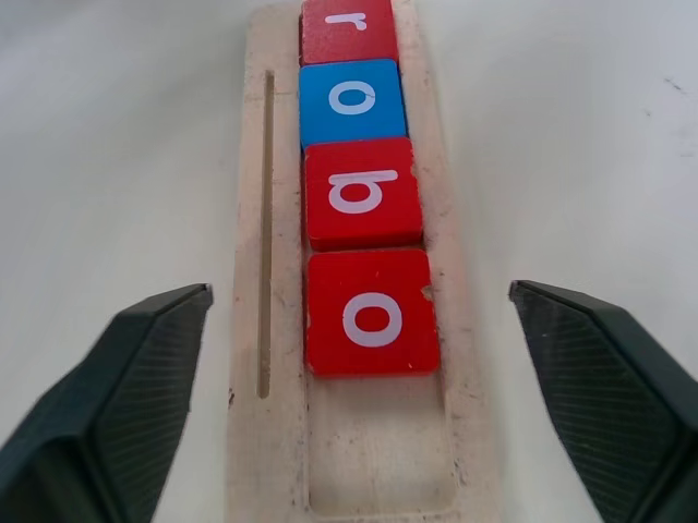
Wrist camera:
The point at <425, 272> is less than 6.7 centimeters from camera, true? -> no
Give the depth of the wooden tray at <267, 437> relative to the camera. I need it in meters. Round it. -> 0.10
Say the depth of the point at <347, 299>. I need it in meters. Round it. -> 0.10
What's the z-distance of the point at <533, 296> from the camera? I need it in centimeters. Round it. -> 9
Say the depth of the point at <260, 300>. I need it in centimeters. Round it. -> 11
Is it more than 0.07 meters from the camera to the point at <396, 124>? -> yes
